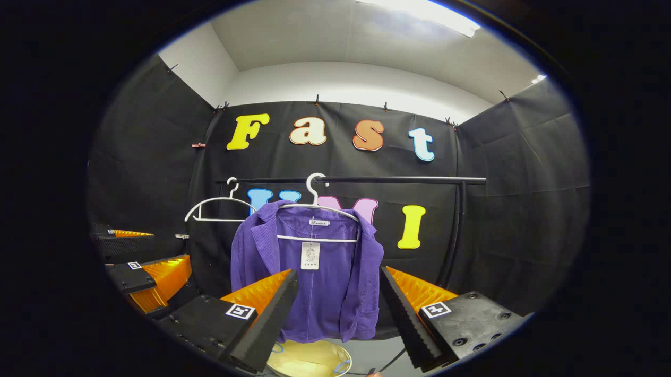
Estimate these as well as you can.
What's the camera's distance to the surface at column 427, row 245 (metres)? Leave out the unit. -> 0.892
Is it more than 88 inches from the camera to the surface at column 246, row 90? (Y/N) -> N
